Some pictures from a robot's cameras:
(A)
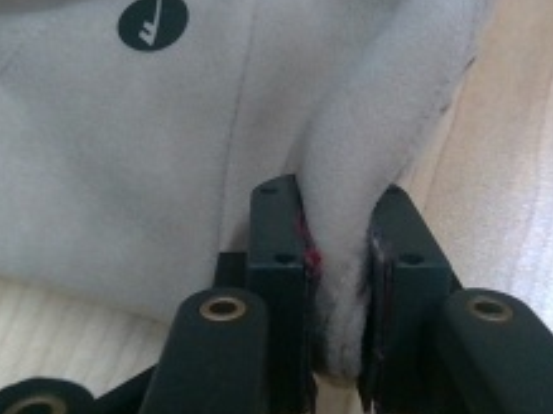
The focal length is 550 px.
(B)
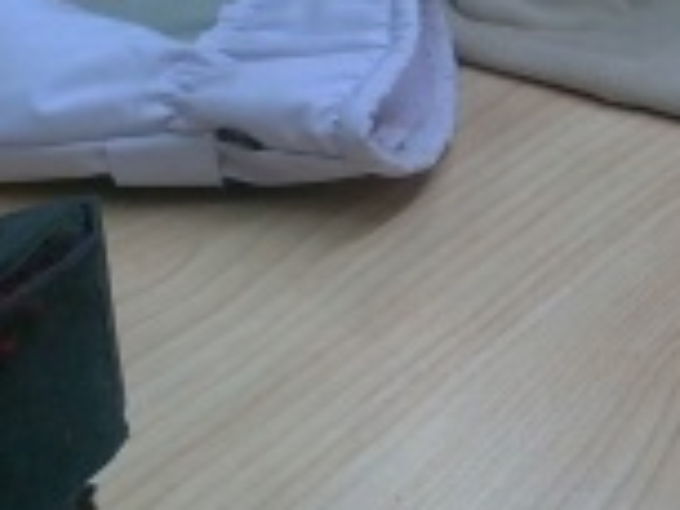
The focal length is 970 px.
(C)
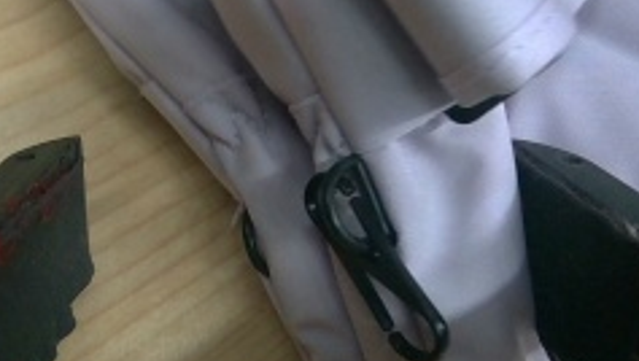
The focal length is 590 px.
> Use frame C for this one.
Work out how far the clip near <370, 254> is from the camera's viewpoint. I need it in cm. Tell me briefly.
The depth is 8.2 cm.
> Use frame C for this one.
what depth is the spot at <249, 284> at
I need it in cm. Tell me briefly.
It's 11.2 cm away.
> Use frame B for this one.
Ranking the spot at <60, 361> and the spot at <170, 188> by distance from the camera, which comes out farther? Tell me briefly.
I'd go with the spot at <170, 188>.
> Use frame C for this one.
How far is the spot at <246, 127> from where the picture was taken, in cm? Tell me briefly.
8.8 cm or so.
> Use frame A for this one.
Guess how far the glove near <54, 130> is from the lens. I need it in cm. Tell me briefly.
Looks like 11.0 cm.
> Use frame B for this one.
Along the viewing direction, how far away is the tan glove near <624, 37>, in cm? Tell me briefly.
Maybe 29.7 cm.
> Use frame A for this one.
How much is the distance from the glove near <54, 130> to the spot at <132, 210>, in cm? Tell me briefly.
approx 2.3 cm
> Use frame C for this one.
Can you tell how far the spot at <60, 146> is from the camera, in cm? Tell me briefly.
Its depth is about 8.3 cm.
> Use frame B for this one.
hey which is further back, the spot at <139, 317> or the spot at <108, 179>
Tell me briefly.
The more distant is the spot at <108, 179>.
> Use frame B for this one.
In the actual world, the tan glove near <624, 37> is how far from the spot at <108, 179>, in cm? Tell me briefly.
Looks like 16.1 cm.
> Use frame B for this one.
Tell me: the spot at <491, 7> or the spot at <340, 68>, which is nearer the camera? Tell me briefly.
It looks like the spot at <340, 68> is nearer.
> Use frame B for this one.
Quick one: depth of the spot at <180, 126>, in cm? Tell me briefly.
About 24.0 cm.
